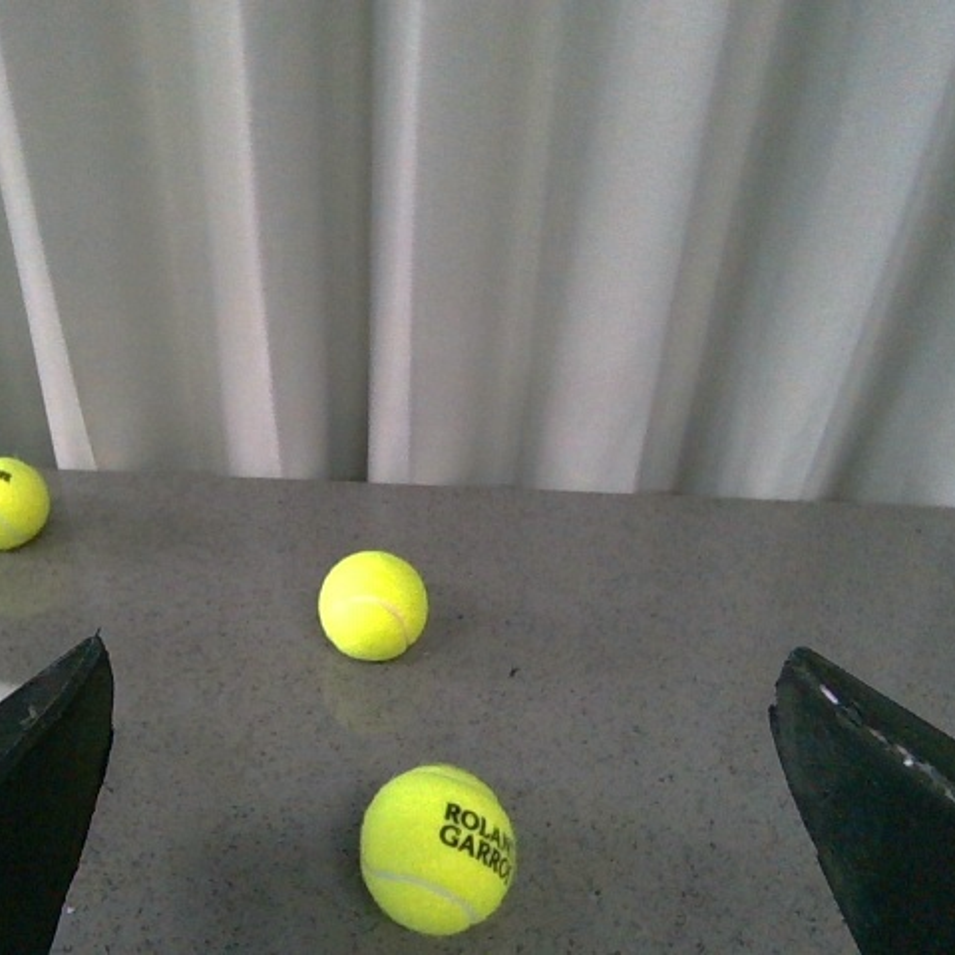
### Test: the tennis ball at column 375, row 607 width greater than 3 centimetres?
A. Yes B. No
A. Yes

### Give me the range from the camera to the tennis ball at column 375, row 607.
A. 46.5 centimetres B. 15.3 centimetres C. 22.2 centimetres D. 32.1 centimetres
A. 46.5 centimetres

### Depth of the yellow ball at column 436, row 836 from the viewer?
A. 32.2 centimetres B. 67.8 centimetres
A. 32.2 centimetres

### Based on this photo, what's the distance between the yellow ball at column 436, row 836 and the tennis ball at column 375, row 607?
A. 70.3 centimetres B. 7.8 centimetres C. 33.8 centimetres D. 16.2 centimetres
D. 16.2 centimetres

